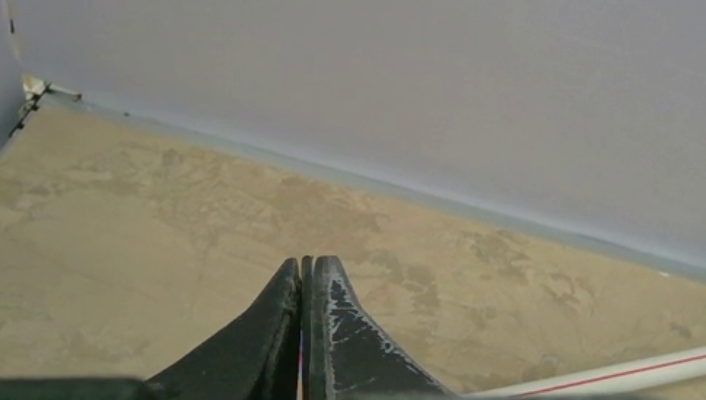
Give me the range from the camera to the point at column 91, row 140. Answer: ~62.9 centimetres
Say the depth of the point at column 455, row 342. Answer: ~57.4 centimetres
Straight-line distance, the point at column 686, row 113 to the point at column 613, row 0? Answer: ~13.8 centimetres
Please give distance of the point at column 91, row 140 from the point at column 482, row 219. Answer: ~41.3 centimetres
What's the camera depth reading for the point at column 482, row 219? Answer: ~67.3 centimetres
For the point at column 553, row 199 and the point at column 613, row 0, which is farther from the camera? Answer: the point at column 553, row 199
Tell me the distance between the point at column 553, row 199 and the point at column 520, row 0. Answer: ~24.1 centimetres
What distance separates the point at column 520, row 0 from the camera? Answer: ~49.4 centimetres
